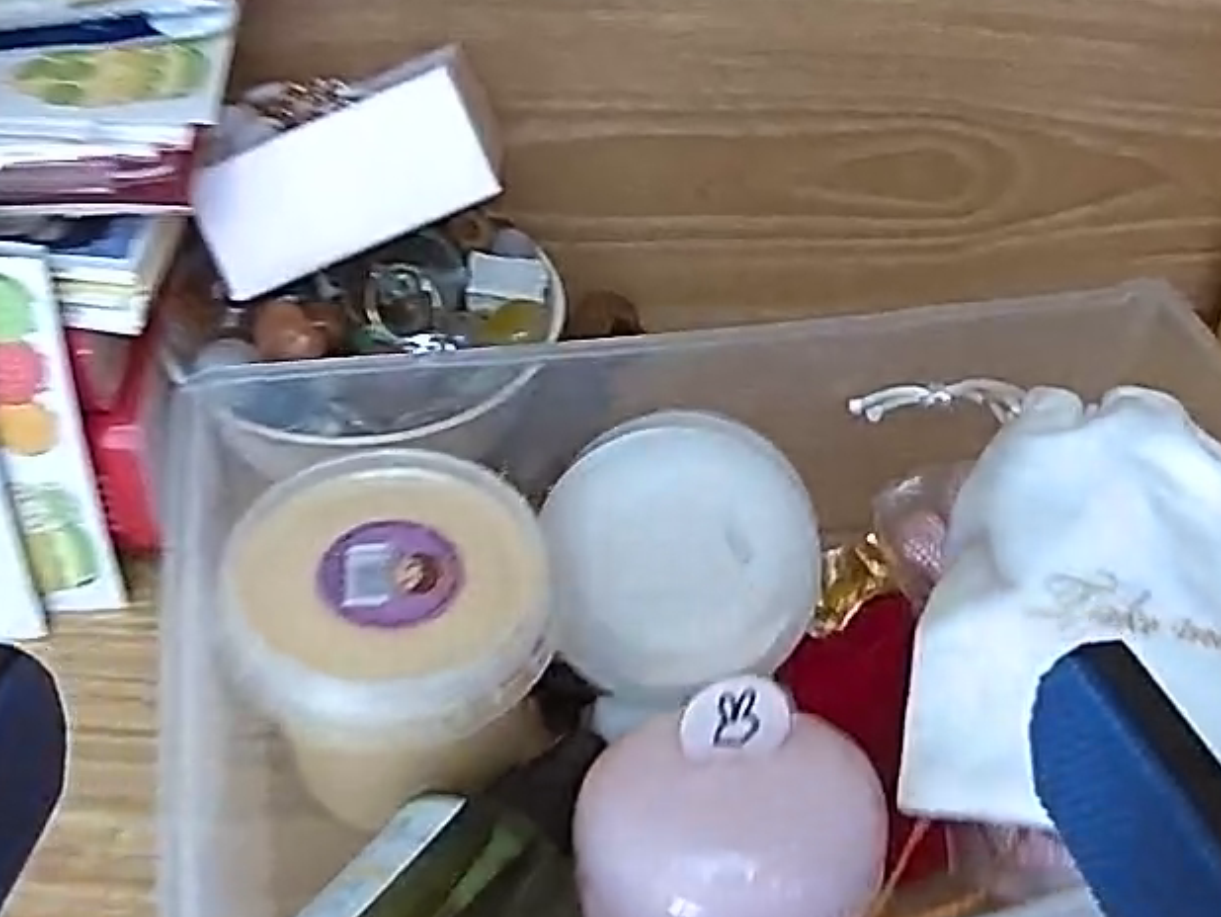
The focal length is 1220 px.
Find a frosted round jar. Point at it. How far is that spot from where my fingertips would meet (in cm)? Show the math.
Where the fingertips would meet: pixel (549, 633), depth: about 13.1 cm
Frosted round jar: pixel (380, 585), depth: about 22.9 cm
Ahead = object depth - fingertip depth = 22.9 - 13.1 = 9.8 cm
Right of the fingertips: about -3.3 cm
Down from the fingertips: about 1.7 cm
Straight-line distance = sqrt(ahead^2 + right^2 + down^2) = sqrt(9.8^2 + (-3.3)^2 + 1.7^2) = 10.5 cm
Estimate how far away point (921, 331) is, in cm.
28.8
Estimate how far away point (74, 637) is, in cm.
28.9
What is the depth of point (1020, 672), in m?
0.200
